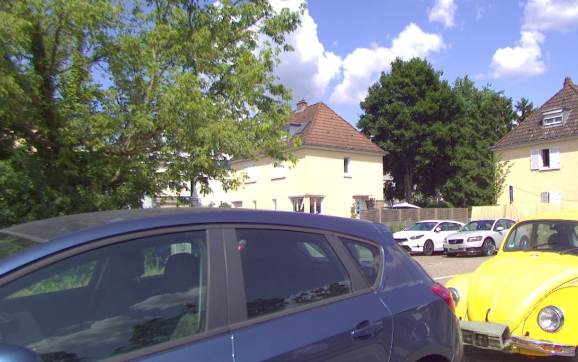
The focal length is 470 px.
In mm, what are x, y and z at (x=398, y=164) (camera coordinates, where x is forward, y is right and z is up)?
(38163, 9064, 1338)

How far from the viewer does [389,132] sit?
138ft

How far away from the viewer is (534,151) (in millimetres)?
31965

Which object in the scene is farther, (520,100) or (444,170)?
(520,100)

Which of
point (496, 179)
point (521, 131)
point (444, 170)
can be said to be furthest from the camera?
point (444, 170)

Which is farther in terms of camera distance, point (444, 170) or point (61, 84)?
point (444, 170)

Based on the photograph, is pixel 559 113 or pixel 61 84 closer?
pixel 61 84

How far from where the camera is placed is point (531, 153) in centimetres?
3220

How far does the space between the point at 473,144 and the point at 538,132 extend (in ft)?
65.5

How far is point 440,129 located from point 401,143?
331 centimetres

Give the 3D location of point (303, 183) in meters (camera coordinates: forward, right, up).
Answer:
(32.97, 1.08, -0.16)

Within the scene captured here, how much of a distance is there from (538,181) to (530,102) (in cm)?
2312

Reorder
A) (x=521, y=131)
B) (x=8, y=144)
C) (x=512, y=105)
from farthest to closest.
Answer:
(x=512, y=105), (x=521, y=131), (x=8, y=144)

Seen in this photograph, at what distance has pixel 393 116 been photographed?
37.7 metres

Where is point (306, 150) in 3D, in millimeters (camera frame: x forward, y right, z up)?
(32861, 1293, 2015)

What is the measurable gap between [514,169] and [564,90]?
6.45 m

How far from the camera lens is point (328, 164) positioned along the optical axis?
1333 inches

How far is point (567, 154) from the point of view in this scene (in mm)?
29992

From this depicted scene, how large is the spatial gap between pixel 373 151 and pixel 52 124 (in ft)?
91.4

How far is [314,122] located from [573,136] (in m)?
17.7

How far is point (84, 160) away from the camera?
12.5 metres

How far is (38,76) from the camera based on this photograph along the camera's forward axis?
8958mm

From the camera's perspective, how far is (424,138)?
3800 cm
